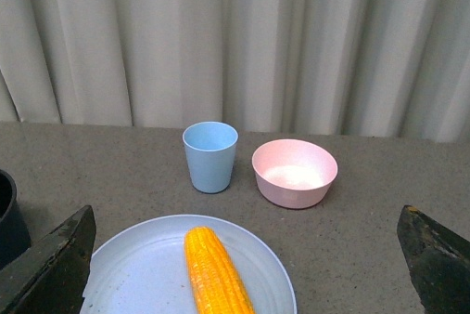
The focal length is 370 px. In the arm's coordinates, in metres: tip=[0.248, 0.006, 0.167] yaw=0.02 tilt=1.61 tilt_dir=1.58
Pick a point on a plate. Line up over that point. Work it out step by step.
Plate: pixel (139, 306)
Where the gripper would land: below the image
Gap right in the image ≈ -0.087 m
Gap up in the image ≈ 0.175 m
Image right, in the arm's axes = (cos(yaw), sin(yaw)) = (cos(0.02), sin(0.02)) = (1.000, 0.020)
Image up, in the arm's axes = (-sin(yaw), cos(yaw)) = (-0.020, 1.000)
Move = gap right * image right + gap up * image up = -0.087 * (1.000, 0.020) + 0.175 * (-0.020, 1.000) = (-0.090, 0.173) m
New position = tip + move = (0.248, 0.006) + (-0.090, 0.173) = (0.158, 0.179) m
Length of the move = sqrt((-0.090)^2 + 0.173^2) = 0.195 m
Lined up to begin with (within 0.02 m)? 0.195 >= 0.02, so no
